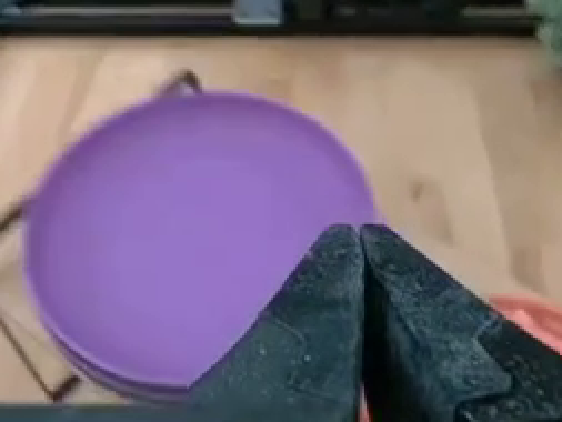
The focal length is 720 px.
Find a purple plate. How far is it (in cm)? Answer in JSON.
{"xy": [183, 207], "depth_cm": 44.0}
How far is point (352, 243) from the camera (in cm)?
9.9
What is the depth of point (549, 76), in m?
0.784
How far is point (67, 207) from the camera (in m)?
0.424
